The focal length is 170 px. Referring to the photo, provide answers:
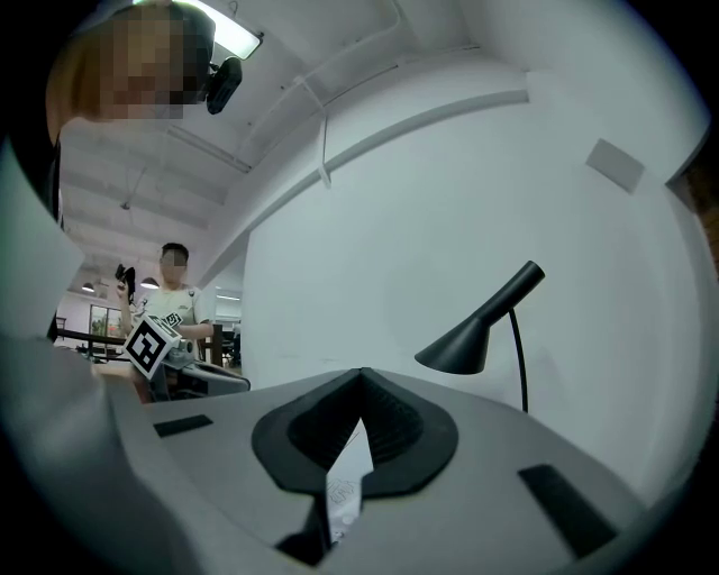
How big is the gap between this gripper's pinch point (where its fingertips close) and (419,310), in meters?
0.49

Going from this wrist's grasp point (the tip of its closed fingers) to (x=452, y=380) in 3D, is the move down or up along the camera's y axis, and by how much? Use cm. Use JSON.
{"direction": "down", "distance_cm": 24.0}

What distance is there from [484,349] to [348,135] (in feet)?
4.19

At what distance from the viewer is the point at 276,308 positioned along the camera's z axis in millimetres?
988

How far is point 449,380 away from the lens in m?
0.46

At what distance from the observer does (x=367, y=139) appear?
0.77 meters

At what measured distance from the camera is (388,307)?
2.016 ft

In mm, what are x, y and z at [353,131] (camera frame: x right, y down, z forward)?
(-54, -978, 852)

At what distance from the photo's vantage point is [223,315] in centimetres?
416.0

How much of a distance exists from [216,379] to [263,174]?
7.133 ft

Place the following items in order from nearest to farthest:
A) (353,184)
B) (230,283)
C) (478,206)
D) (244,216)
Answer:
(478,206), (353,184), (244,216), (230,283)

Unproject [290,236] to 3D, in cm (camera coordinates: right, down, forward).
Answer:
(-47.0, -32.9, 104.2)

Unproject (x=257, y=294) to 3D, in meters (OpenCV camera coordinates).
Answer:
(-0.781, 0.064, 1.154)

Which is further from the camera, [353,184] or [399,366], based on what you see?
[353,184]

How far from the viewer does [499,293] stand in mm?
278

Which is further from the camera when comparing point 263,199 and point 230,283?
point 230,283

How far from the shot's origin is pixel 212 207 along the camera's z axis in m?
2.70

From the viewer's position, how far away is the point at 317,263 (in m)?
0.85

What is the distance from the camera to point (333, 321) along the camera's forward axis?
0.73 meters

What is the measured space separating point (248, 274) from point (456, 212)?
1.54 metres

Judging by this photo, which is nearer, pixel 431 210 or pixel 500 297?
pixel 500 297

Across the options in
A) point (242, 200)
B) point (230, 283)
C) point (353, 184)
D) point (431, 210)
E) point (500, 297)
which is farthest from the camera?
point (230, 283)

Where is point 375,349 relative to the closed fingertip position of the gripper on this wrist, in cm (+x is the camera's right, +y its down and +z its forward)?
(5.9, 18.5, 50.2)

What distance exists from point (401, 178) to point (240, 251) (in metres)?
2.01

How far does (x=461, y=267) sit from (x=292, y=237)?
962 millimetres

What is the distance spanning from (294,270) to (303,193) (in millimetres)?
565

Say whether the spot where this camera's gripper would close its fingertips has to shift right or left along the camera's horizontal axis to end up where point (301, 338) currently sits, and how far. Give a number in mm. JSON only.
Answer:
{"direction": "left", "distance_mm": 304}
